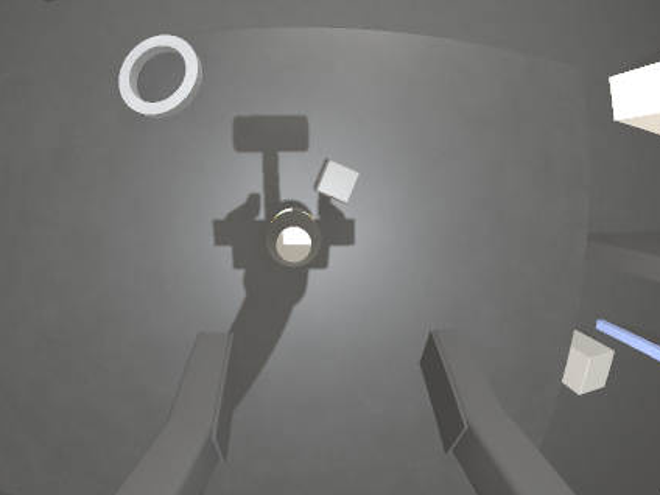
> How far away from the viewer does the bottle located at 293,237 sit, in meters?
around 0.305 m
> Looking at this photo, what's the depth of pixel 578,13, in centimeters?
around 134.4 cm
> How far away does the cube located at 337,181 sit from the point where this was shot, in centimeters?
around 39.0 cm
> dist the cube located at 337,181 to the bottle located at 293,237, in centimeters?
around 11.4 cm
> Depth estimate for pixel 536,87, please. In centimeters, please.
around 43.6 cm
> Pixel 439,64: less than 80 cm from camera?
yep
